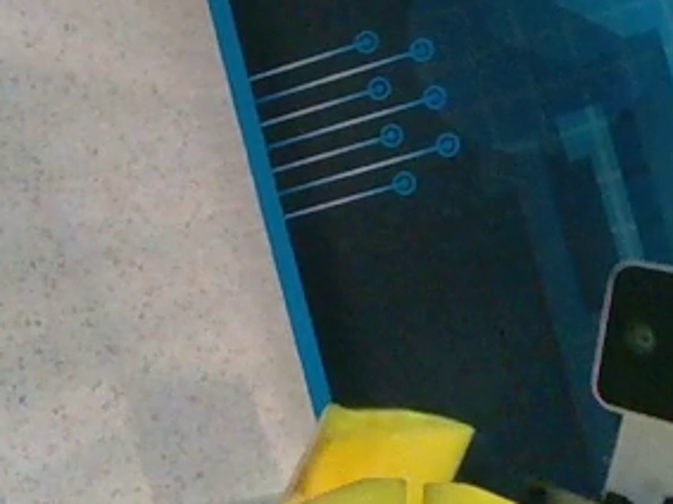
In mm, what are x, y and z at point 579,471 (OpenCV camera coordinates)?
(174, 157, 661)

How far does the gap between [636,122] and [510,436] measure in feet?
0.80

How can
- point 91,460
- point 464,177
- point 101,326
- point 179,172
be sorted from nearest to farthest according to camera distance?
point 91,460 → point 101,326 → point 179,172 → point 464,177

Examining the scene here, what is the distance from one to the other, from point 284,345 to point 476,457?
0.38m

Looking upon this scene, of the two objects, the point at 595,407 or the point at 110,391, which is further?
the point at 595,407

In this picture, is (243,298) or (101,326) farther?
(243,298)

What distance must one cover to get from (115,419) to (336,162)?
13.00 inches

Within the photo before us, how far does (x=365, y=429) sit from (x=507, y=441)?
18.46 inches

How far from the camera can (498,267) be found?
671 millimetres

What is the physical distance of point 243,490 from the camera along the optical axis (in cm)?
51.8

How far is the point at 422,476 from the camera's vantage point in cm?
24.0

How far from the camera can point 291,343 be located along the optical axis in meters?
0.64

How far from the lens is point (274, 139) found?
0.71 metres

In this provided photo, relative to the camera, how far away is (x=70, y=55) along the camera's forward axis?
458 millimetres

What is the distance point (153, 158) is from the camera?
20.28 inches

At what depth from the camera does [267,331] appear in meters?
0.61

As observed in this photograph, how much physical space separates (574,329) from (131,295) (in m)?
0.34

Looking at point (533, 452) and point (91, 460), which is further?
point (533, 452)

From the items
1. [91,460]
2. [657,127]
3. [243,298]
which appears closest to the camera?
[91,460]

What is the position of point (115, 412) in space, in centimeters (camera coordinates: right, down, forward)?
(-9.7, 7.0, 42.1)

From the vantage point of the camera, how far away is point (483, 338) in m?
0.68

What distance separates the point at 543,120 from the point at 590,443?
233 mm

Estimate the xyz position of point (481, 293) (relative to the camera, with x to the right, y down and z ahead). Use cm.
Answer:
(10.6, 3.0, 67.5)
